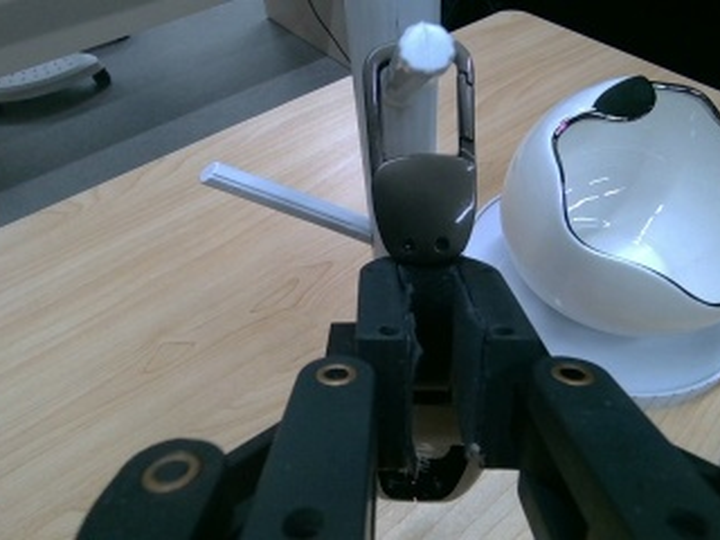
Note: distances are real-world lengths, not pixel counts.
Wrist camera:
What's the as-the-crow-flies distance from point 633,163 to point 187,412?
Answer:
28.9 cm
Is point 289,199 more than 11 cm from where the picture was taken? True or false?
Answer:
true
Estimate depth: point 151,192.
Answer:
38.7 cm
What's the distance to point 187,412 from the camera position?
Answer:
26.6 cm
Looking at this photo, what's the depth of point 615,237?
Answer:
29.0 cm
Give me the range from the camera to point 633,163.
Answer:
27.9 cm
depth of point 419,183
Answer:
10.2 cm
